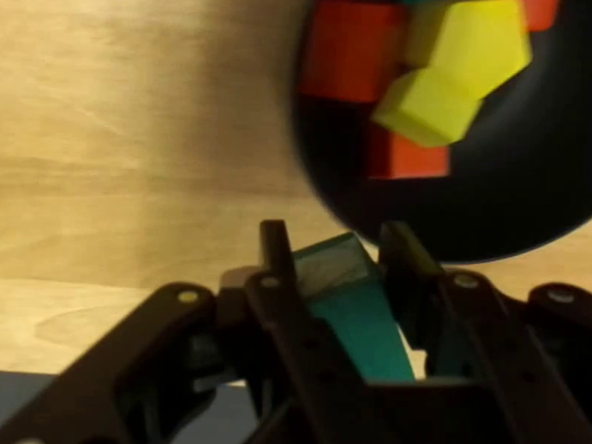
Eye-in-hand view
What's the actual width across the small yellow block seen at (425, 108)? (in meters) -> 0.035
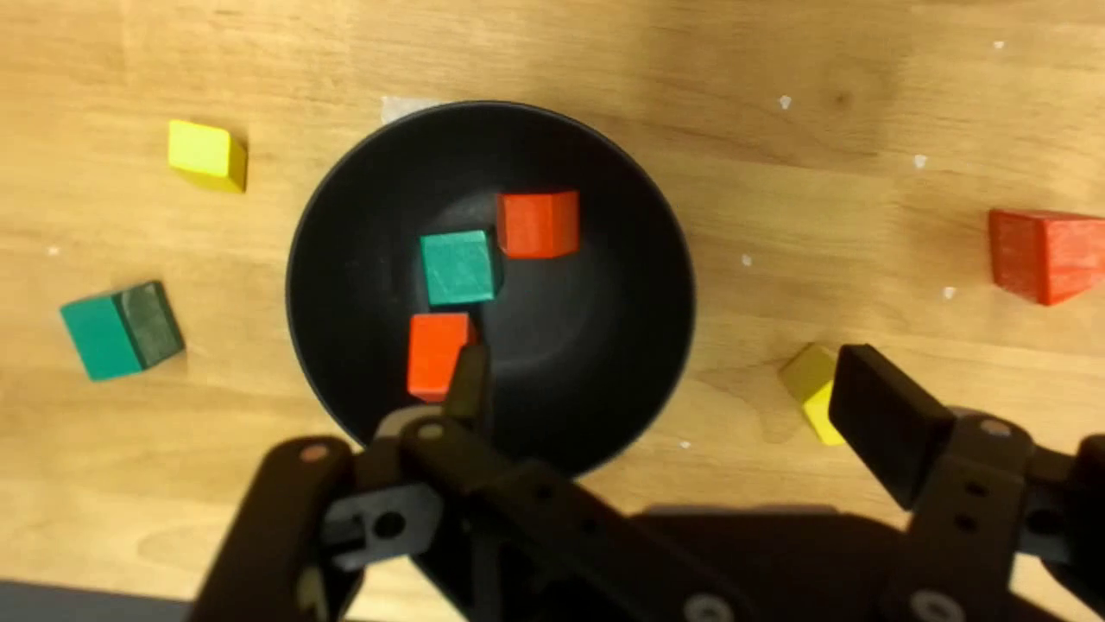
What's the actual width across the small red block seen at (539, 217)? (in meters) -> 0.037
